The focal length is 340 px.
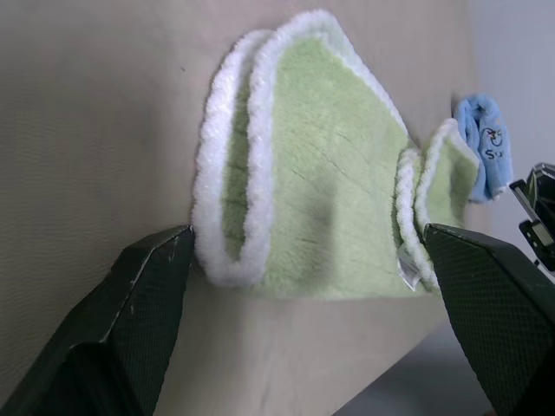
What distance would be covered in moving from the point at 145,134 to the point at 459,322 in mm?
92

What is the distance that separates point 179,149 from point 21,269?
0.150 feet

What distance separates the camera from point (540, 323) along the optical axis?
0.057 metres

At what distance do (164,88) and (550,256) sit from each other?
284mm

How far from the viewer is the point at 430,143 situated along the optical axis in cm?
21.2

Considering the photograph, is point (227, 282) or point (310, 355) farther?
point (310, 355)

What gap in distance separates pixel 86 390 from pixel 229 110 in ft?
0.251

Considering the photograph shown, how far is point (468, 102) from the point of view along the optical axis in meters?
0.444

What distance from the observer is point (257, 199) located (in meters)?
0.096

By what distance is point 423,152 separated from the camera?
0.700 feet

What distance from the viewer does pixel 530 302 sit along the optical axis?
0.060 metres

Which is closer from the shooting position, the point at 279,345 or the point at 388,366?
the point at 279,345

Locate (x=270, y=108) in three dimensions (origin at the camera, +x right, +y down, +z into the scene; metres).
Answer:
(-0.002, -0.031, 0.104)

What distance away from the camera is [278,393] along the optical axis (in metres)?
0.129

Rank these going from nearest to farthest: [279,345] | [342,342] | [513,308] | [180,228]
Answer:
[513,308]
[180,228]
[279,345]
[342,342]

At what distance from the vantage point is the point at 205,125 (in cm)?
9.8

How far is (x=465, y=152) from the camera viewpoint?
0.249m

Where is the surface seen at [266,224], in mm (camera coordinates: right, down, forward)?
(-3, 4, 97)

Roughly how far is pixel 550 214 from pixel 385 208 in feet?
0.433

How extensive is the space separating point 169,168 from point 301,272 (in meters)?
0.064

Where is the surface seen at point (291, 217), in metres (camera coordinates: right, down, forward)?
(0.005, 0.003, 0.120)

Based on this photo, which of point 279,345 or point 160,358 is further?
point 279,345

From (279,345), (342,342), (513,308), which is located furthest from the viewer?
(342,342)
